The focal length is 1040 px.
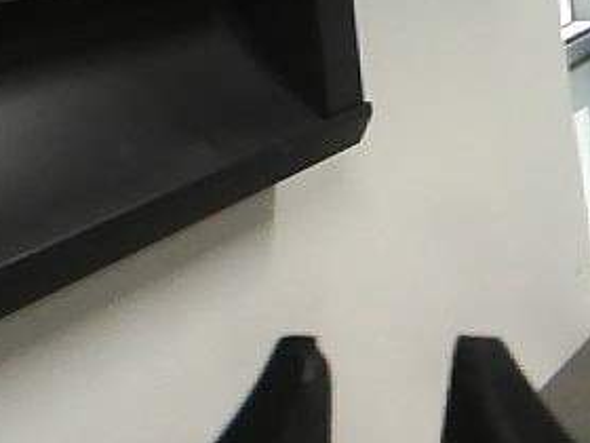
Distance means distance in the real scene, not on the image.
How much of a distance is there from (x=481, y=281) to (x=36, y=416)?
1.281ft

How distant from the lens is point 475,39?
2.470 ft

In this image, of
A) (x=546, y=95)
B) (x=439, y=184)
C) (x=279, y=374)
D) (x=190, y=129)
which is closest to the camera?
(x=279, y=374)

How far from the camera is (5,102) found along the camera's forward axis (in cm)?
43.0

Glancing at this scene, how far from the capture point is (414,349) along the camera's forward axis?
0.733m

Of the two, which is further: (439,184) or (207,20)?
(439,184)

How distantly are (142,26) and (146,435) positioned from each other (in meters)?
0.210

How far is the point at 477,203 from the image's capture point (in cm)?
77.9

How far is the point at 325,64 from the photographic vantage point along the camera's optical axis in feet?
1.723

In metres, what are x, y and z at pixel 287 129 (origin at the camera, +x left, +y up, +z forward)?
(0.004, 0.046, 0.518)

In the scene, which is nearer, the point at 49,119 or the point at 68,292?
the point at 49,119

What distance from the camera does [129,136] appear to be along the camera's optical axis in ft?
1.534

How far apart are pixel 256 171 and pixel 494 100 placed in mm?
336

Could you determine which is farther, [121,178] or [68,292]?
[68,292]

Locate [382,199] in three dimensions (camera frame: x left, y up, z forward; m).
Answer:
(-0.058, 0.014, 0.687)

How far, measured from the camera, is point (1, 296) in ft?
1.331

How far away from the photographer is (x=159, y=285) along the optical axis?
551 mm

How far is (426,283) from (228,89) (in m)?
0.278

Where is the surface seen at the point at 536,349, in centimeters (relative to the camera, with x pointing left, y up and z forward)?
(-20.2, -10.7, 87.1)

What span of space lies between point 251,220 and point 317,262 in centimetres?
6.5

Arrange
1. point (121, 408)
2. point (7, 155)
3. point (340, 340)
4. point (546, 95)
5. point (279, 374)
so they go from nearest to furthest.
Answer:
point (279, 374), point (7, 155), point (121, 408), point (340, 340), point (546, 95)

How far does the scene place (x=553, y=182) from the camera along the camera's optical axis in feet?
2.845

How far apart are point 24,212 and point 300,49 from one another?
17.3 centimetres
